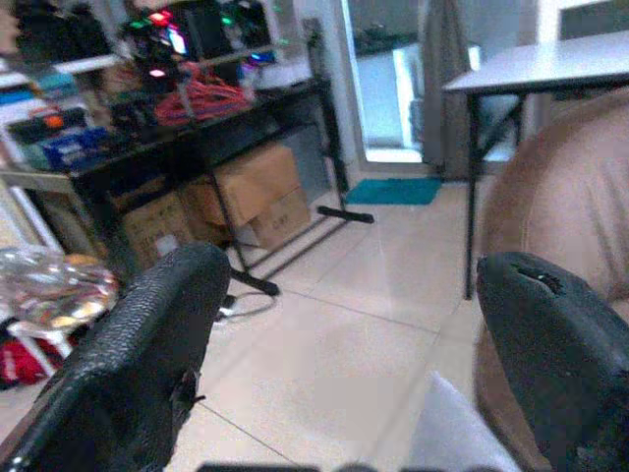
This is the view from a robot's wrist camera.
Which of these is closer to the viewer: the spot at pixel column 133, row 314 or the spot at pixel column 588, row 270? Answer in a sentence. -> Of the spot at pixel column 588, row 270 and the spot at pixel column 133, row 314, the one nearer the lens is the spot at pixel column 133, row 314.
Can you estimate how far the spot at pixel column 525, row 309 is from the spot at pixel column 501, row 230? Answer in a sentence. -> The direct distance between the spot at pixel column 501, row 230 and the spot at pixel column 525, row 309 works out to 65 cm.
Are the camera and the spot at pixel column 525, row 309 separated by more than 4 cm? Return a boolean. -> True
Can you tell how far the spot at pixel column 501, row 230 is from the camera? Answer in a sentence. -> The spot at pixel column 501, row 230 has a depth from the camera of 67 cm.
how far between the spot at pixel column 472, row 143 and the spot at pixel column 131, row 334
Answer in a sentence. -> The distance from the spot at pixel column 472, row 143 to the spot at pixel column 131, row 334 is 116 cm.
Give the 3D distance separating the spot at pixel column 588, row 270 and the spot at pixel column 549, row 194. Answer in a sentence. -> Going straight from the spot at pixel column 588, row 270 to the spot at pixel column 549, row 194 covers 16 cm.
